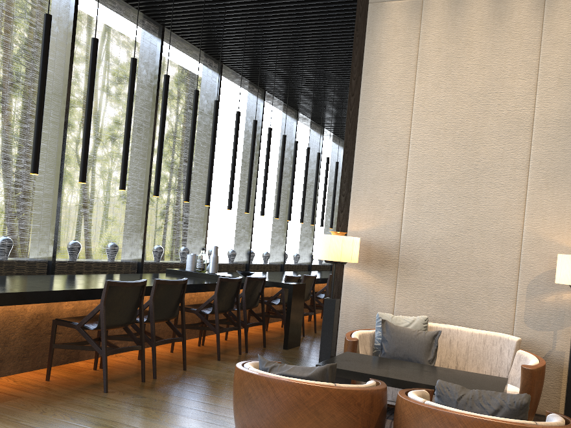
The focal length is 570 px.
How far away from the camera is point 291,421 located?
2.53 meters

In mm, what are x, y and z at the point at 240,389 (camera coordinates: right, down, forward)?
(-219, 848, 2732)

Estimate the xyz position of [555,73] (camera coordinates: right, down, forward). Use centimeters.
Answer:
(208, -108, 444)

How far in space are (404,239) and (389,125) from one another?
100 centimetres

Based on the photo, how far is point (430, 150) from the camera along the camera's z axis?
4790 mm

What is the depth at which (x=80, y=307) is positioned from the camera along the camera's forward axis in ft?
16.6

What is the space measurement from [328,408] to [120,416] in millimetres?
1760

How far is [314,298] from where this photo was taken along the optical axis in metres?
8.01

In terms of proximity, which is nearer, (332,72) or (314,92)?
(332,72)

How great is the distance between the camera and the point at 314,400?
252cm

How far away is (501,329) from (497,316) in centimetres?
10

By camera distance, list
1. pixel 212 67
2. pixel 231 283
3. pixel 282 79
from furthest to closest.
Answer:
pixel 282 79 > pixel 212 67 > pixel 231 283

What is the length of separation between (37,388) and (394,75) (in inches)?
148

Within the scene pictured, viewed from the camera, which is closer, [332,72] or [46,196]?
[46,196]

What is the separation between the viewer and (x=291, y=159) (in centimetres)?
1185

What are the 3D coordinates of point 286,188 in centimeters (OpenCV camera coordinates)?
(3, -53, 1179)

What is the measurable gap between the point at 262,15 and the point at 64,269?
3831 mm

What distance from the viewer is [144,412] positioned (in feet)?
12.4

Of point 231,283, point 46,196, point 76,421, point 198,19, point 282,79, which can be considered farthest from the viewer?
point 282,79

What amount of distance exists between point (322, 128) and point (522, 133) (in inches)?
351

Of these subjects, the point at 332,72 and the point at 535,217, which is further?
the point at 332,72

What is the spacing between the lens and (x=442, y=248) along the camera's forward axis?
4.67 meters

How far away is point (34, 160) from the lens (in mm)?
4605
